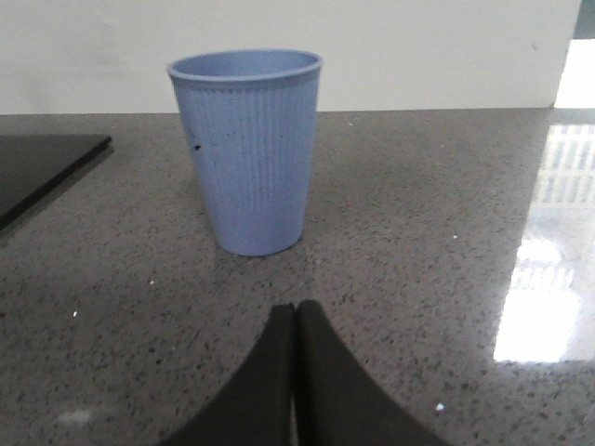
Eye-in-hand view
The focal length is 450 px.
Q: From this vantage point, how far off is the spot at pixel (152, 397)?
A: It's about 0.187 m away.
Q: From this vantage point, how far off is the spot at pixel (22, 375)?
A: It's about 0.199 m away.
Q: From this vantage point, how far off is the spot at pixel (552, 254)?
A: It's about 0.268 m away.
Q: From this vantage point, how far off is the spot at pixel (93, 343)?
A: It's about 0.215 m away.
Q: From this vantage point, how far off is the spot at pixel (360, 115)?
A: It's about 0.512 m away.
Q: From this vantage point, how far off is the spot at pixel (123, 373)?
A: It's about 0.198 m away.
